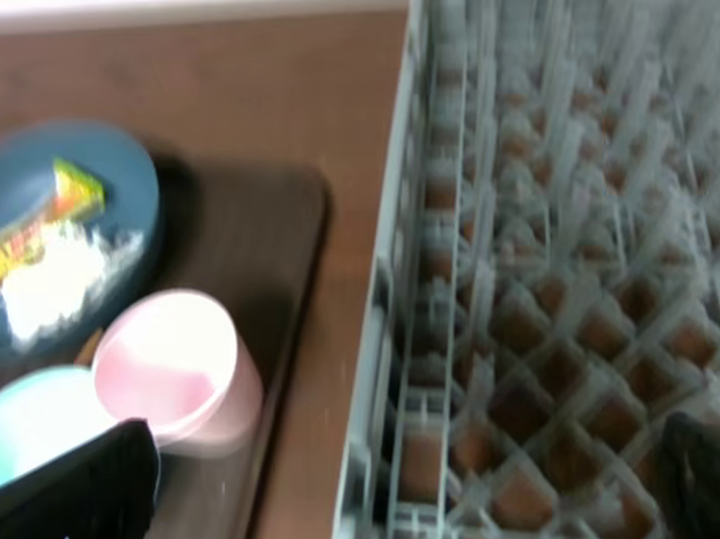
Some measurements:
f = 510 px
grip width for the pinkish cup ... 75 mm.
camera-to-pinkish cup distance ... 298 mm.
